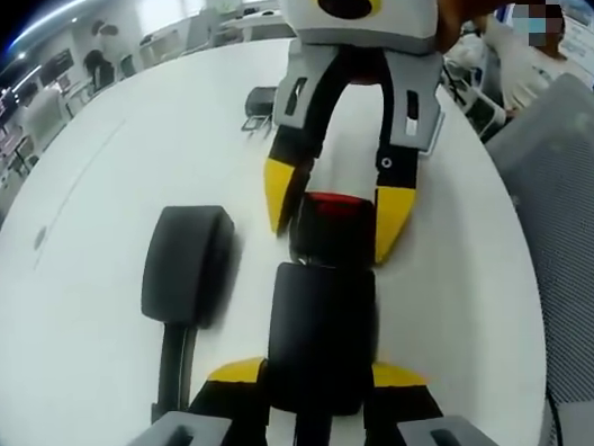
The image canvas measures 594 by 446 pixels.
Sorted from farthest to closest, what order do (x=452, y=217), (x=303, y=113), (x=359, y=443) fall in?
(x=452, y=217) > (x=303, y=113) > (x=359, y=443)

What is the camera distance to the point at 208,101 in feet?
1.01

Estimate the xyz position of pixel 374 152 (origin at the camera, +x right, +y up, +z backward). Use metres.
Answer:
(0.072, 0.068, -0.213)

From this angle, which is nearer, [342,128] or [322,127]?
[322,127]

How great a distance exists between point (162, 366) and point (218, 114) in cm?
28.1

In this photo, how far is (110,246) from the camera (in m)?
0.17

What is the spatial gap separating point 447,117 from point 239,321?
34.9 cm

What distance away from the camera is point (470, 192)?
0.18 m

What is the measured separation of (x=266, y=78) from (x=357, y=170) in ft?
0.88

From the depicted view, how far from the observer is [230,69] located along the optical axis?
406 mm

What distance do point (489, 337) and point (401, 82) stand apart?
0.562 feet

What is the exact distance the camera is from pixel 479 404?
8.3 cm

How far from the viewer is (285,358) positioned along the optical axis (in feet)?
0.30

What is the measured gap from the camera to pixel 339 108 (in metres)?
0.27

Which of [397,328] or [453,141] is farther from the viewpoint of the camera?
[453,141]

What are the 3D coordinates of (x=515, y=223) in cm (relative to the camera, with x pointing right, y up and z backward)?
(21.0, 0.8, -16.1)

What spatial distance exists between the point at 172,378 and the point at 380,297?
0.446 feet

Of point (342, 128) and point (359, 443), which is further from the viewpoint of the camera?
point (342, 128)

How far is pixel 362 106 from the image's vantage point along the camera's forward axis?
0.887ft

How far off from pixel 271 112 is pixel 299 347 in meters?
0.24

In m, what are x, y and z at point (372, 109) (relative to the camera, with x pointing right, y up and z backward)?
(0.091, 0.144, -0.266)

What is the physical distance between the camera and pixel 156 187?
20.4 centimetres

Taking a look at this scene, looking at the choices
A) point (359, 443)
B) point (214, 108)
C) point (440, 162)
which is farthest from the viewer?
point (214, 108)
